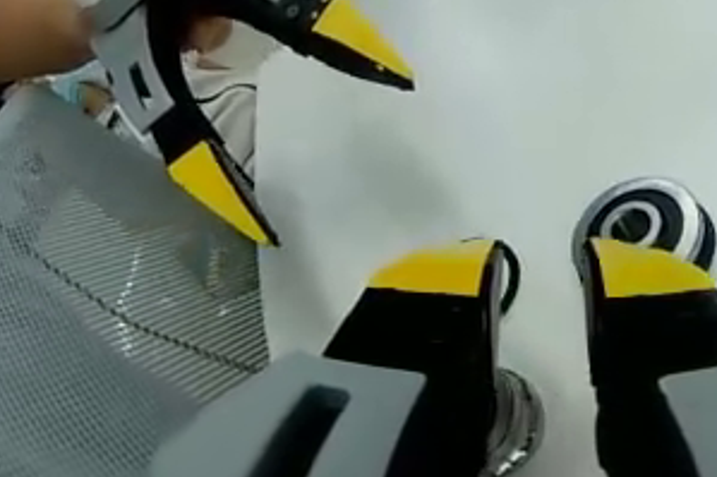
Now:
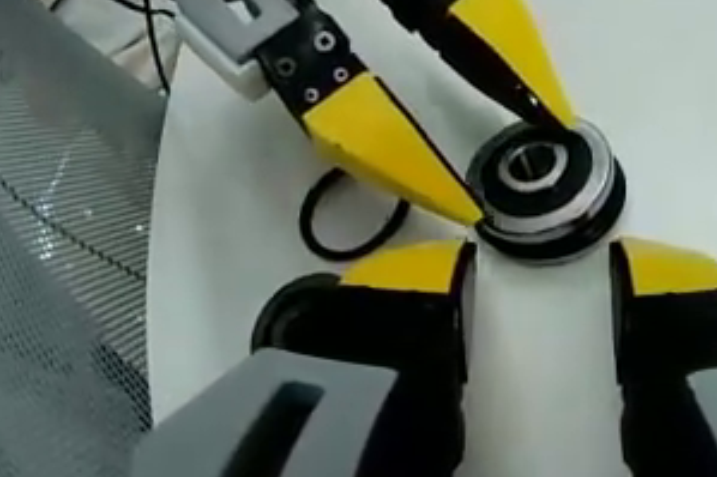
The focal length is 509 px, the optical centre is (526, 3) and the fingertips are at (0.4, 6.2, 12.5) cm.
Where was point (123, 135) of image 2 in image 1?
[195, 228]
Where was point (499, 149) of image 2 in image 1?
[598, 218]
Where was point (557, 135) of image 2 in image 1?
[643, 195]
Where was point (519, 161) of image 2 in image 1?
[618, 227]
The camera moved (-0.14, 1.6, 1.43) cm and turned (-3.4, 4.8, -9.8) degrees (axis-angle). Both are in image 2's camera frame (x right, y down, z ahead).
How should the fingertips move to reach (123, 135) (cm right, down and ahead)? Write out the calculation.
Match in image 1: (195, 228)
Lens distortion: too large to triangulate
Depth by eye ~ 22.6 cm
Right of the camera ~ -24.2 cm
Down from the camera ~ 8.0 cm
From the fingertips = (right, down, depth) - fingertips = (-24.2, 8.0, 22.6) - (0.4, 6.2, 12.5) = (-24.6, 1.8, 10.1) cm
Between the fingers? no
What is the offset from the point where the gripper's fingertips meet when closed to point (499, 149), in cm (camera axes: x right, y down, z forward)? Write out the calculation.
Match in image 1: (598, 218)
Lens distortion: too large to triangulate
Depth by eye ~ 13.9 cm
Right of the camera = (x - centre x) * depth / focal length = (499 - 526) * 13.9 / 509 = -0.7 cm
Down from the camera = (y - centre y) * depth / focal length = (149 - 3) * 13.9 / 509 = 4.0 cm
From the fingertips = (right, down, depth) - fingertips = (-0.7, 4.0, 13.9) - (0.4, 6.2, 12.5) = (-1.1, -2.2, 1.4) cm
Between the fingers? no
